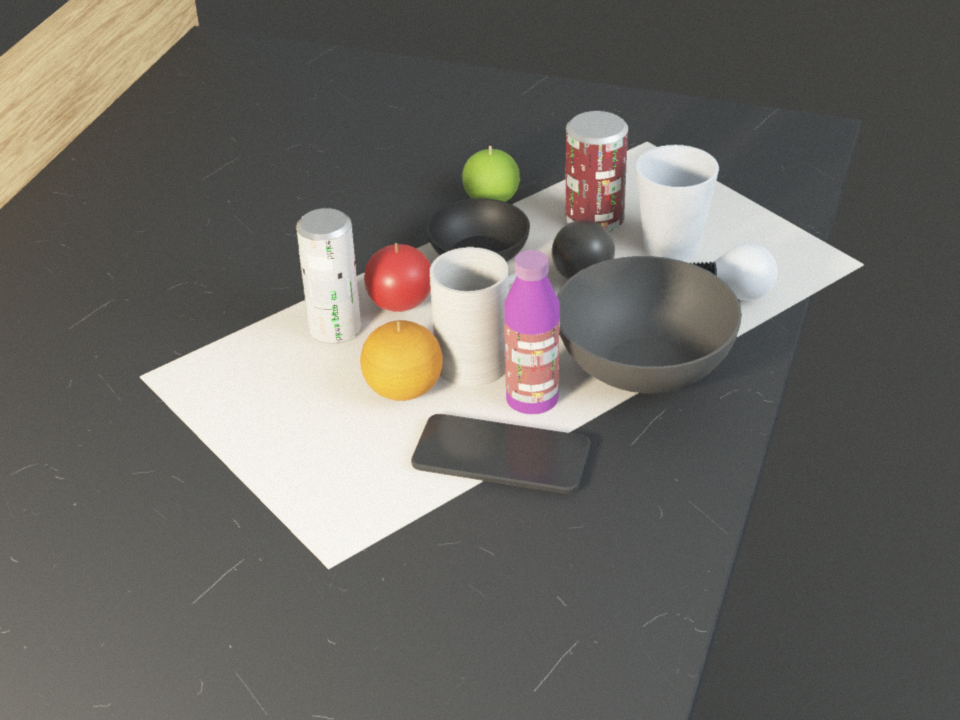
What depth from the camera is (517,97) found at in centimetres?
190.4

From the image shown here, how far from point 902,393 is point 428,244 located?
1178 mm

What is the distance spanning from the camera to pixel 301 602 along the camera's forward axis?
125.2 cm

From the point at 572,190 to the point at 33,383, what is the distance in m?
0.599

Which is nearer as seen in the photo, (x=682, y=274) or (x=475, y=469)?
(x=475, y=469)

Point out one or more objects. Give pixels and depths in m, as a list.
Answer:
- can (329,275): 1.461 m
- bulb (745,270): 1.519 m

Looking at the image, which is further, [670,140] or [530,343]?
[670,140]

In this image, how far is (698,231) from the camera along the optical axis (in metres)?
1.598

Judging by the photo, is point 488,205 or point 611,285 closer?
point 611,285

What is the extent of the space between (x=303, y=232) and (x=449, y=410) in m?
0.221

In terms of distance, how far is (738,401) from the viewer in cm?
143.6

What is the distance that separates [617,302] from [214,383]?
410mm

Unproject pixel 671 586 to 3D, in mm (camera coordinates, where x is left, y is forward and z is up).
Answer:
(-160, 1255, -189)

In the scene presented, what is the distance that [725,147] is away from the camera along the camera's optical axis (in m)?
1.797

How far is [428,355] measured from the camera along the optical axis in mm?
1411

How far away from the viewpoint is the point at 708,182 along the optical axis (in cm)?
155.2

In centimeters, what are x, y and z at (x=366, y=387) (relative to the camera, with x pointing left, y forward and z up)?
(11.1, 146.5, -2.7)

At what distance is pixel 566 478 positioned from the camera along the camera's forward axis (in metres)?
1.347
